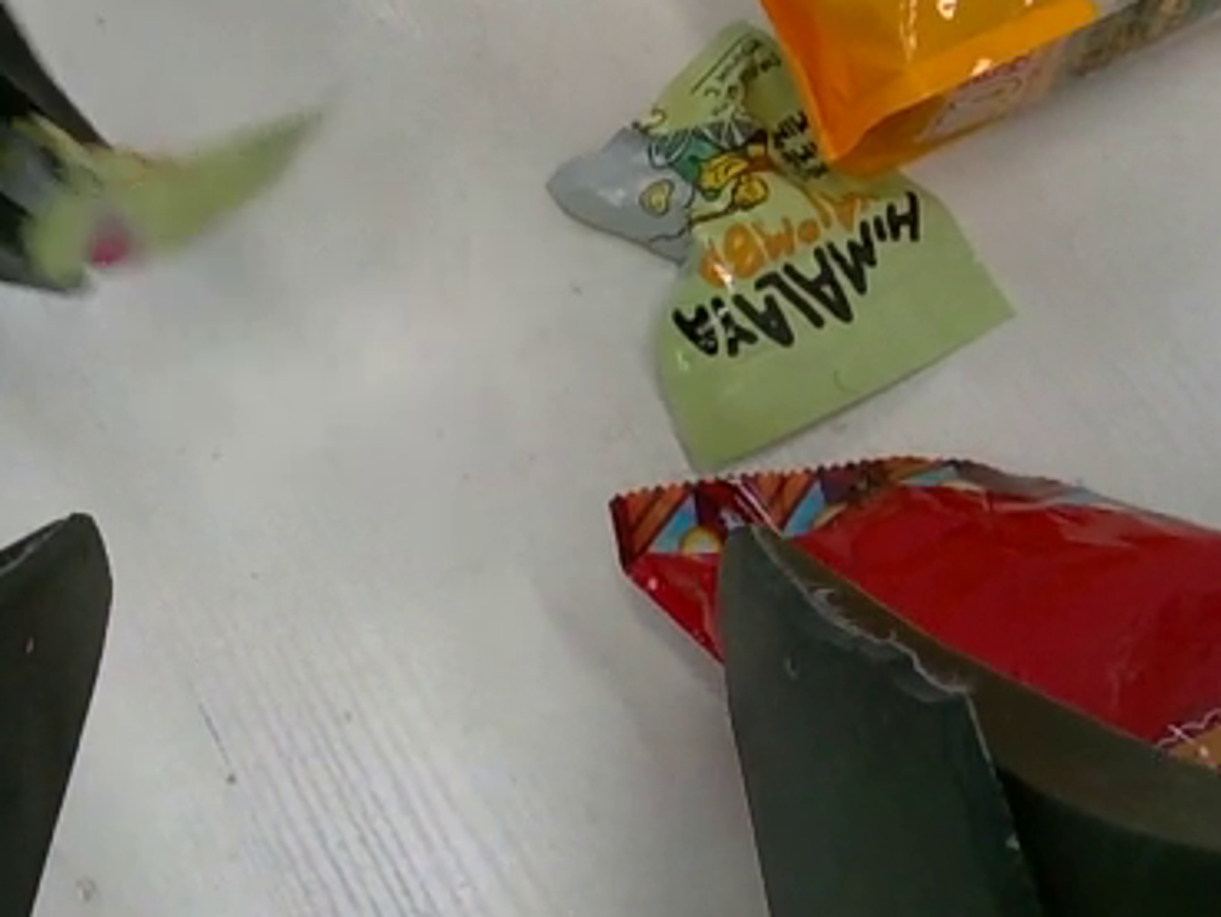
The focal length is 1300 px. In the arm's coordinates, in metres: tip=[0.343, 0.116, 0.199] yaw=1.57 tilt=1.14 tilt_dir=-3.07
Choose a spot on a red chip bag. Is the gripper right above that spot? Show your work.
Red chip bag: at (1130, 624)
Where the gripper would land: (566, 658)
Gap right in the picture ≈ 0.109 m
Gap up in the picture ≈ 0.000 m
Picture right, in the arm's axes = (cos(yaw), sin(yaw)) = (cos(1.57), sin(1.57)) = (0.001, 1.000)
Picture up, in the arm's axes = (-sin(yaw), cos(yaw)) = (-1.000, 0.001)
Move = gap right × picture right + gap up × picture up = 0.109 × (0.001, 1.000) + 0.000 × (-1.000, 0.001) = (0.000, 0.109) m
Goal = tip + move = (0.343, 0.116) + (0.000, 0.109) = (0.343, 0.225) m
Length of the move = √(0.000² + 0.109²) = 0.109 m
Lined up (within 0.02 m)? 0.109 ≥ 0.02, so no
